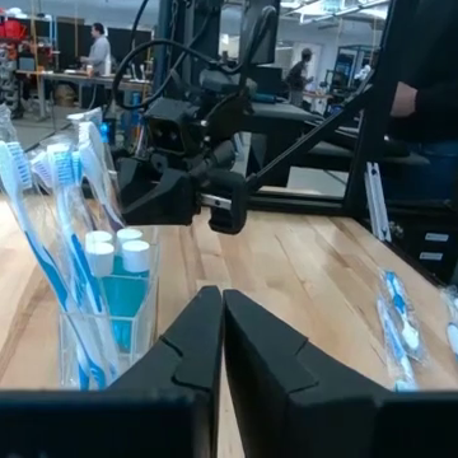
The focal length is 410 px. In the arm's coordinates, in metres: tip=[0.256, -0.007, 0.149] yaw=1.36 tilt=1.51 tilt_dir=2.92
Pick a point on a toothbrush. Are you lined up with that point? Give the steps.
Toothbrush: pixel (12, 166)
Going straight down, the gripper lands: below the picture
Gap right in the picture ≈ -0.110 m
Gap up in the picture ≈ 0.139 m
Picture right, in the arm's axes = (cos(yaw), sin(yaw)) = (cos(1.36), sin(1.36)) = (0.209, 0.978)
Picture up, in the arm's axes = (-sin(yaw), cos(yaw)) = (-0.978, 0.209)
Move = gap right · picture right + gap up · picture up = -0.110 · (0.209, 0.978) + 0.139 · (-0.978, 0.209) = (-0.159, -0.079) m
New position = tip + move = (0.256, -0.007) + (-0.159, -0.079) = (0.097, -0.086) m
Length of the move = √((-0.159)² + (-0.079)²) = 0.178 m
Lined up (within 0.02 m)? 0.178 ≥ 0.02, so no
